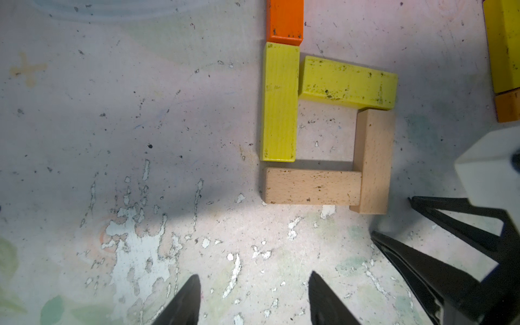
(1) The orange block at [291, 36] closer than 10 inches to the fingertips? (Y/N)
Solution: Y
(2) Which horizontal and vertical shift centers the end effector on the tan plank at [291, 186]? (in inches)
Solution: right by 1.2, up by 0.3
(3) What's the distance from my viewpoint to the tan plank at [291, 186]? (in inches)
Solution: 6.1
